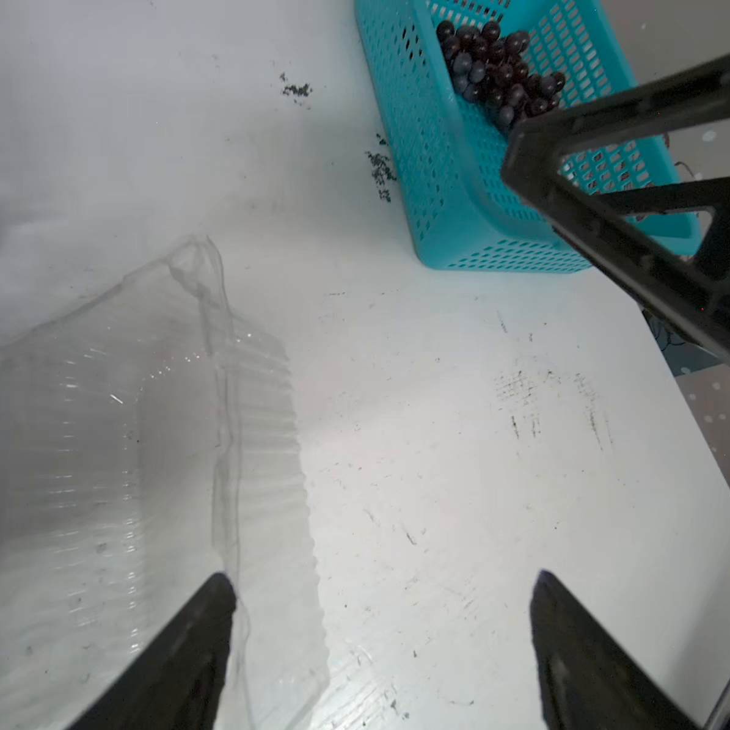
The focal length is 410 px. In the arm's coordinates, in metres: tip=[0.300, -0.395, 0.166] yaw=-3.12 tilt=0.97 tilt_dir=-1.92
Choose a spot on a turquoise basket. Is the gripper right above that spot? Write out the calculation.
Turquoise basket: pixel (473, 225)
Going straight down, the gripper lands at: (246, 569)
Error right in the picture ≈ 0.102 m
Error up in the picture ≈ 0.187 m
Picture right, in the arm's axes = (cos(yaw), sin(yaw)) = (cos(-3.12), sin(-3.12)) = (-1.000, -0.022)
Picture up, in the arm's axes = (-sin(yaw), cos(yaw)) = (0.022, -1.000)
Move = error right × picture right + error up × picture up = 0.102 × (-1.000, -0.022) + 0.187 × (0.022, -1.000) = (-0.098, -0.189) m
New position = tip + move = (0.300, -0.395) + (-0.098, -0.189) = (0.202, -0.584) m
Length of the move = √((-0.098)² + (-0.189)²) = 0.213 m
Lined up (within 0.02 m)? 0.213 ≥ 0.02, so no
